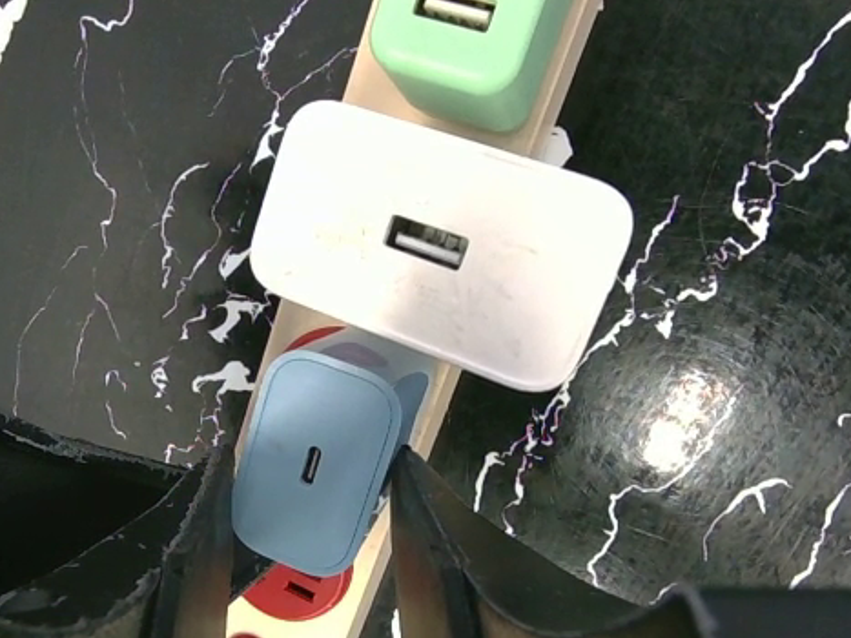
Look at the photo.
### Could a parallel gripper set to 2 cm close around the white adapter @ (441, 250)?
no

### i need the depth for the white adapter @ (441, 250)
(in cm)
10.8 cm

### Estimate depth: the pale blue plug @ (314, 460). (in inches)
5.3 in

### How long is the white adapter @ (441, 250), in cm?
5.3 cm

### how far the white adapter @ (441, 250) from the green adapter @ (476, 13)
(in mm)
39 mm

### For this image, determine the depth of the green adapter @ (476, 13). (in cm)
11.2 cm

